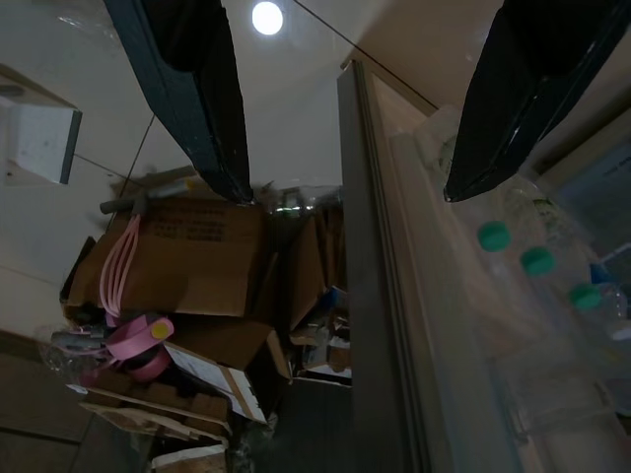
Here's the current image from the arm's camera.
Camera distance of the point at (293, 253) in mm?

Roughly 1015 mm.

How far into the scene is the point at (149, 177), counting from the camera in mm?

977 mm.

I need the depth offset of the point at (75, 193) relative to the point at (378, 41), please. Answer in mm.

Roughly 239 mm farther from the camera.

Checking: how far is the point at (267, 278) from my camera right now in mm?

Roughly 905 mm.

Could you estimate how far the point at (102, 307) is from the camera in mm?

Maybe 814 mm.

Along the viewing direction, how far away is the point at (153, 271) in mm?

Estimated at 848 mm.

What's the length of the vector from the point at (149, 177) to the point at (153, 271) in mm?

I'd say 268 mm.

